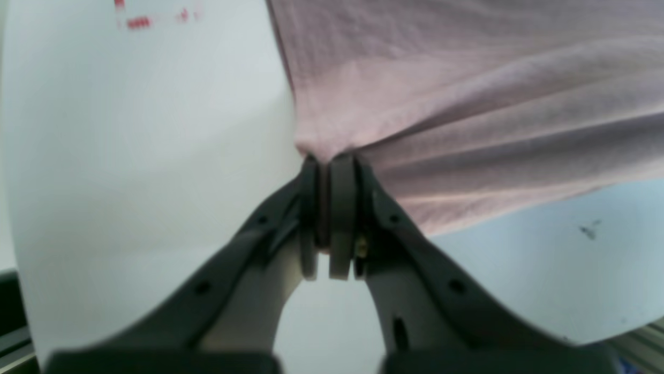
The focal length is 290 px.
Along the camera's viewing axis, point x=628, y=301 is 232 mm out.
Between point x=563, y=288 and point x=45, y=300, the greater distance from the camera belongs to point x=45, y=300.
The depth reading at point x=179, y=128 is 280 mm.
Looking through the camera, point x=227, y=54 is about 273 mm away.
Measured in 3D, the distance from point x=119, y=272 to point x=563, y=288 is 410 mm.
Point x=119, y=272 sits 288 mm from the camera.
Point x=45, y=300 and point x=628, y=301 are 544 mm apart.
